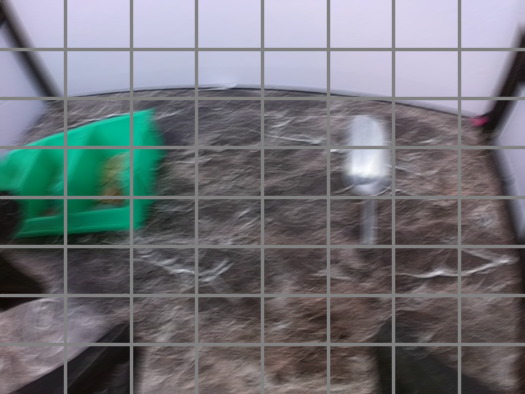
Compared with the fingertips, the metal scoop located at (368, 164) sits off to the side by 13.7 cm to the right.
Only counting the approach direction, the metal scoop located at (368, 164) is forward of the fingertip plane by 24.5 cm.
